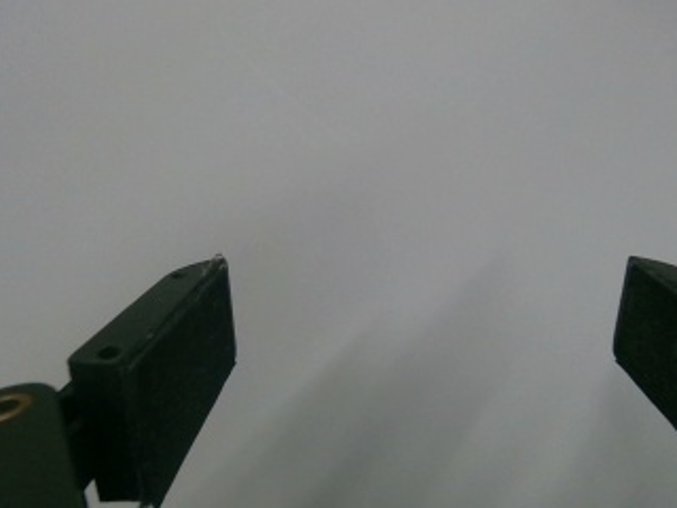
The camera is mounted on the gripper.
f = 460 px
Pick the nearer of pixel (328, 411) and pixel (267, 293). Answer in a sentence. The nearer to the camera, of pixel (328, 411) and pixel (267, 293), is pixel (328, 411).
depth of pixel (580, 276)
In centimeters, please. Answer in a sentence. Seen from the camera, pixel (580, 276) lies at a depth of 14.6 cm.
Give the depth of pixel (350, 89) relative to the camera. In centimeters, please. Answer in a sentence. From where the picture was taken, pixel (350, 89) is about 20.9 cm away.
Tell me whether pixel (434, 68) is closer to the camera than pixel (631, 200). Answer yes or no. no
